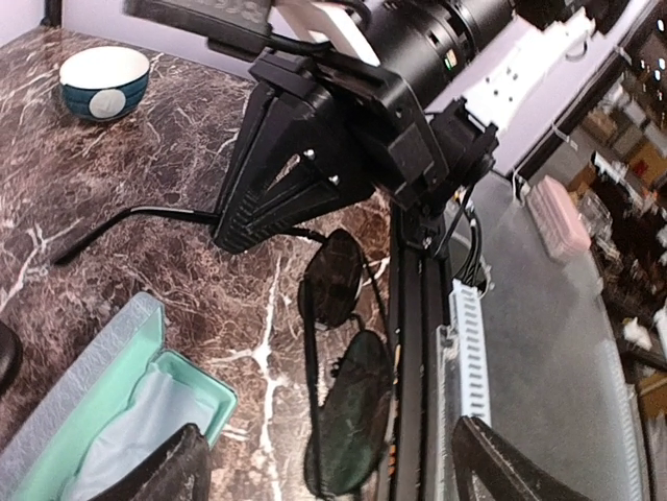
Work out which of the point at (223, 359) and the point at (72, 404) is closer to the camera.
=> Closer: the point at (72, 404)
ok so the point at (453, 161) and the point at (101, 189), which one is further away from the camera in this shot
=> The point at (453, 161) is deeper.
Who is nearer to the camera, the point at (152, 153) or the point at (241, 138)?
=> The point at (241, 138) is closer to the camera.
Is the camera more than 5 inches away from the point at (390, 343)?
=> yes
